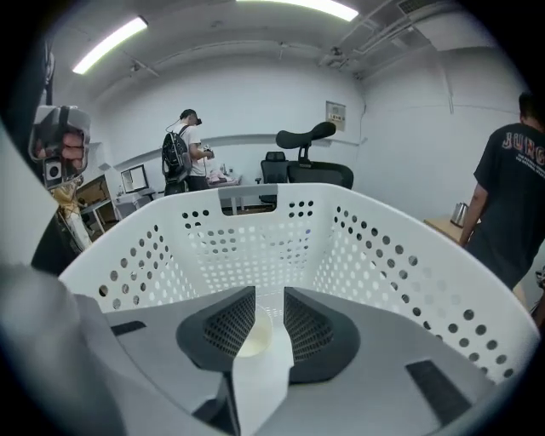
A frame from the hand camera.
**Question:** What is the true 3D distance from point <161, 149> to the basket seen at <387, 255>? Reply in plain English.
**Answer:** About 10.6 ft, straight-line.

